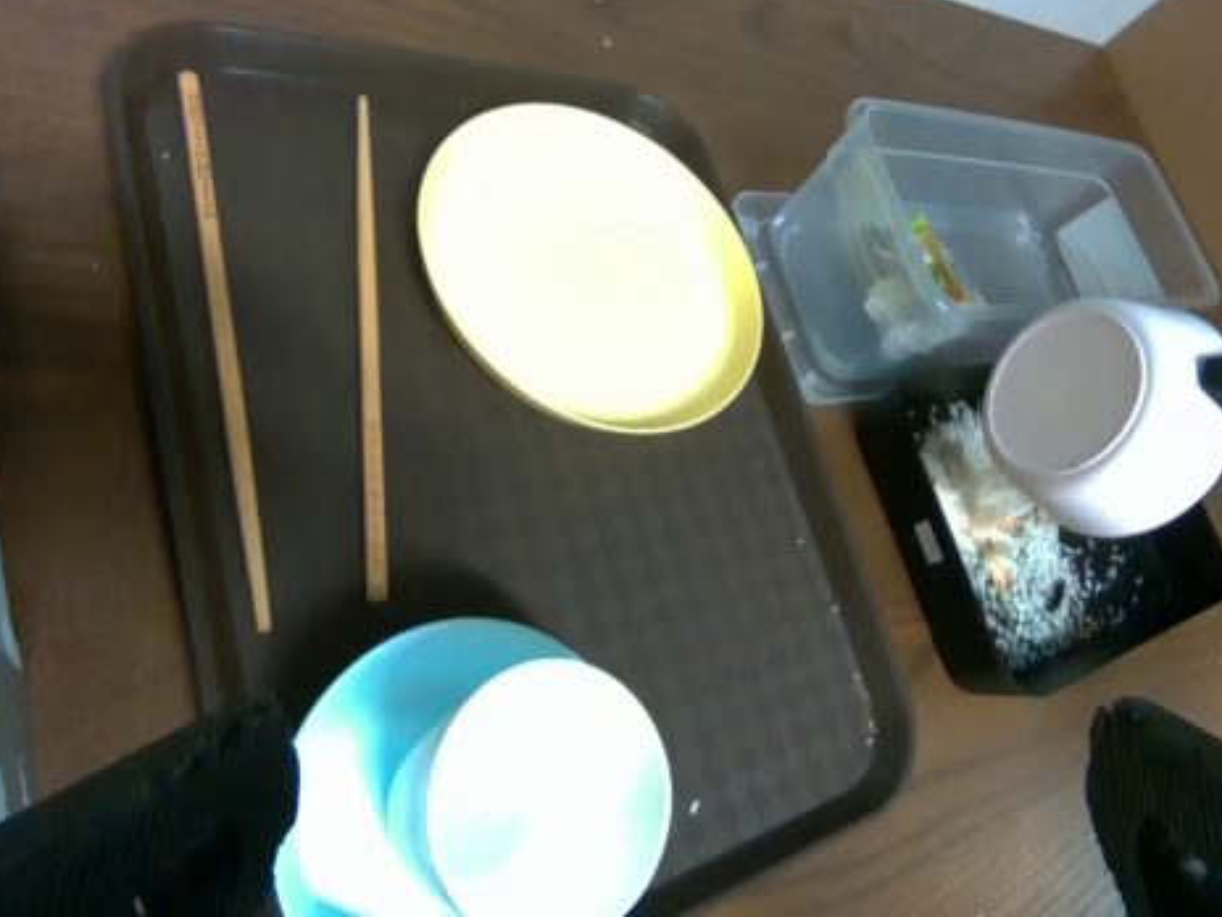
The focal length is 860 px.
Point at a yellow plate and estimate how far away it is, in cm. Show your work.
Pixel: (583, 246)
Edges: (452, 134), (723, 404)
Apparent size = √((723 - 452)² + (404 - 134)²) = 383 px
Physical size ≈ 18.3 cm
Depth = focal length · physical size / apparent size = 860 · 18.3 / 383 = 41.1 cm
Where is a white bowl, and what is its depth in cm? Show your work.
Pixel: (1110, 433)
Edges: (1111, 301), (1111, 536)
Apparent size = 536 - 301 = 235 px
Physical size ≈ 10.8 cm
Depth = focal length · physical size / apparent size = 860 · 10.8 / 235 = 39.5 cm
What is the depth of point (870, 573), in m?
0.454
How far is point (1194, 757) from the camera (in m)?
0.076
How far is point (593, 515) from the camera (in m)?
0.386
